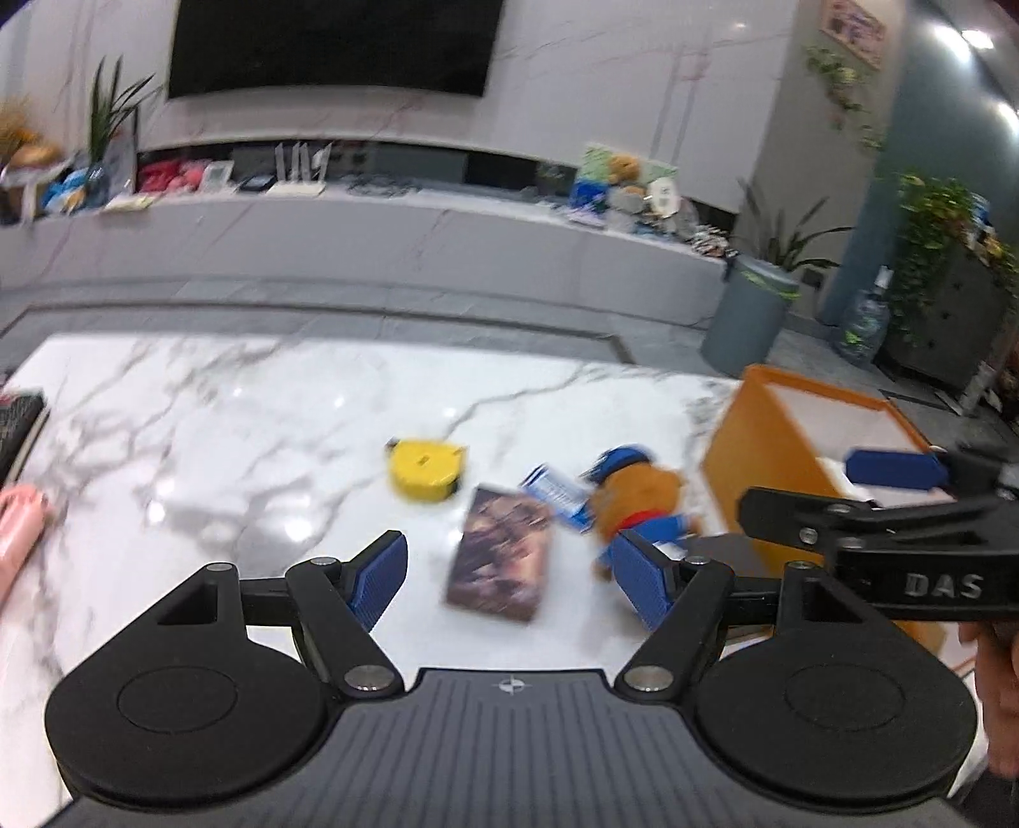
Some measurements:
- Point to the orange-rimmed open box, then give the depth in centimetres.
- x=752, y=459, 33.6 cm
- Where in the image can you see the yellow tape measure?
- x=427, y=469
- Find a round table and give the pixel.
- There isn't a round table in this view.
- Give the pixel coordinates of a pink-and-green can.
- I don't see a pink-and-green can.
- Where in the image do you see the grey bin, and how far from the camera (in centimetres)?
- x=749, y=313, 137.6 cm
